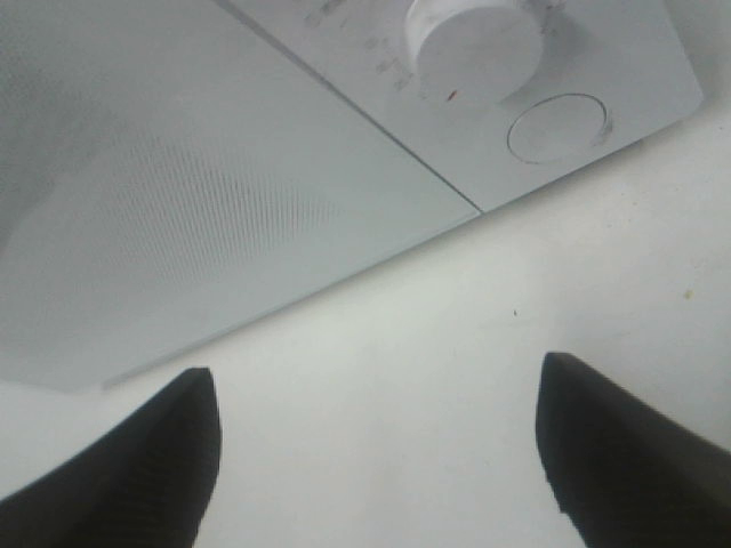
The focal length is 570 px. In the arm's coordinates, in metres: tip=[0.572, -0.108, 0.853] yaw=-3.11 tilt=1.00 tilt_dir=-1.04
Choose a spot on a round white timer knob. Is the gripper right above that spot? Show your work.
Round white timer knob: at (475, 50)
Spot straight below the gripper: (558, 460)
Error right in the image: about 0.029 m (measured parallel to the ground, though from here the point appears left of the landing spot)
Error up in the image: about 0.093 m
Image right, in the arm's axes = (cos(yaw), sin(yaw)) = (cos(-3.11), sin(-3.11)) = (-1.000, -0.032)
Image up, in the arm's axes = (-sin(yaw), cos(yaw)) = (0.032, -1.000)
Move = error right * image right + error up * image up = 0.029 * (-1.000, -0.032) + 0.093 * (0.032, -1.000) = (-0.026, -0.094) m
New position = tip + move = (0.572, -0.108) + (-0.026, -0.094) = (0.546, -0.202) m
Length of the move = sqrt((-0.026)^2 + (-0.094)^2) = 0.098 m
Lined up (within 0.02 m)? 0.098 >= 0.02, so no
